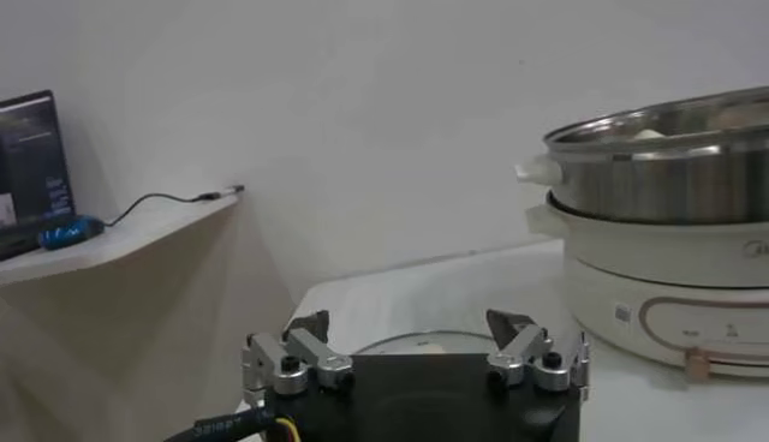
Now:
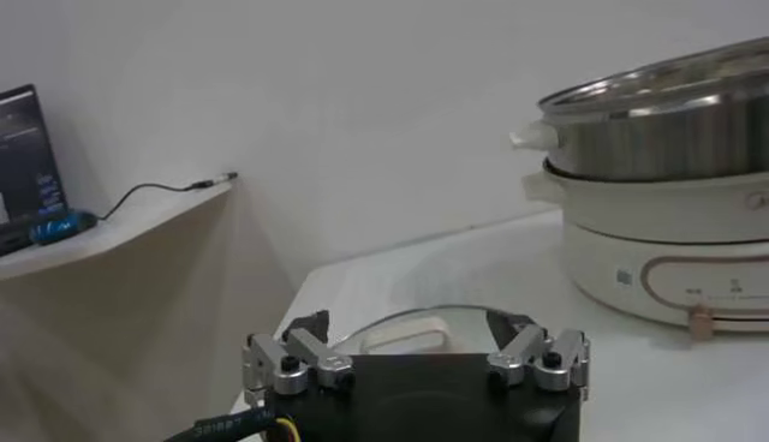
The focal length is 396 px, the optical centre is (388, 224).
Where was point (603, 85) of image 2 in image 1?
[607, 123]
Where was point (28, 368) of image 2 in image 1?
[21, 369]
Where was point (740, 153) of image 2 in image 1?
[740, 202]
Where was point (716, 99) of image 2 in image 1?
[717, 149]
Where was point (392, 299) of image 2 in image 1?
[391, 321]
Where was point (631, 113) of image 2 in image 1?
[634, 157]
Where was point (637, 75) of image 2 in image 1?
[641, 114]
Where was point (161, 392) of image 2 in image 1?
[153, 400]
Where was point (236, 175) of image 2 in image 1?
[242, 189]
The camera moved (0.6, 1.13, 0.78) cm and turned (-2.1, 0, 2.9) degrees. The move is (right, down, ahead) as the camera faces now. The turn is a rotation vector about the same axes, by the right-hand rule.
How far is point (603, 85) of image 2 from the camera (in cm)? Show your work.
In image 1: (607, 123)
Lens distortion: small
With the camera's turn undone = (607, 123) rotated by (2.1, 0, -2.9) degrees = (604, 96)
Parallax in y = 96 - 85 = 11 px
Pixels from centre = 96 - 224 = -128 px
Depth = (focal length * move down - pixels from centre * move ahead) / parallax = (396 * 1.13 - (-128) * 0.78) / 11 = (447.48 - (-99.84)) / 11 = 547.32 / 11 = 49.8 cm
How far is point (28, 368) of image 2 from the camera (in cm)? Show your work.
In image 1: (21, 369)
Lens distortion: small
With the camera's turn undone = (21, 369) rotated by (2.1, 0, -2.9) degrees = (33, 371)
Parallax in x = 33 - 28 = 5 px, too small to triangulate
Depth by eye ≈ 92.5 cm
